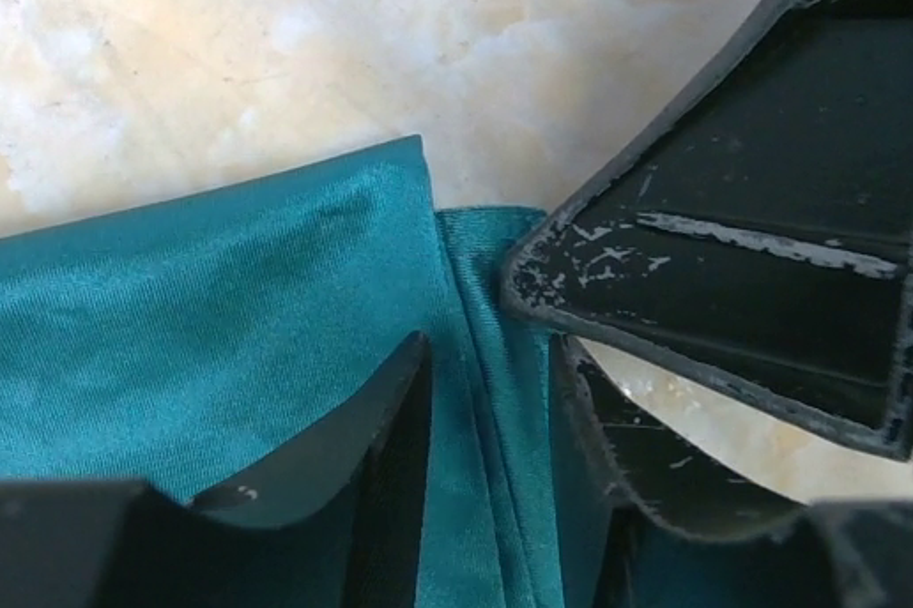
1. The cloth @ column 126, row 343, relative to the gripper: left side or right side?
left
